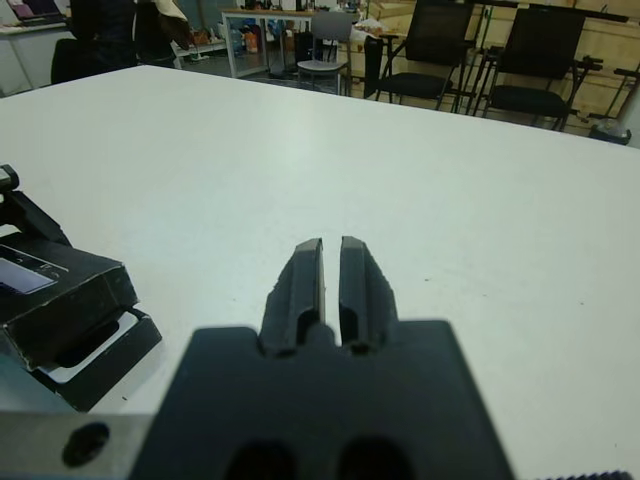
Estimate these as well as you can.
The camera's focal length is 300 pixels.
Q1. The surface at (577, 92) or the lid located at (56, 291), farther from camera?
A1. the surface at (577, 92)

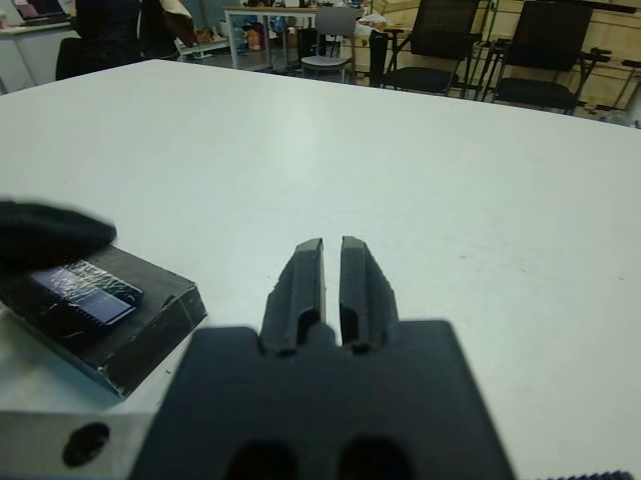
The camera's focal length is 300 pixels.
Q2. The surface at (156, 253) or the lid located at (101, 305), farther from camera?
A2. the surface at (156, 253)

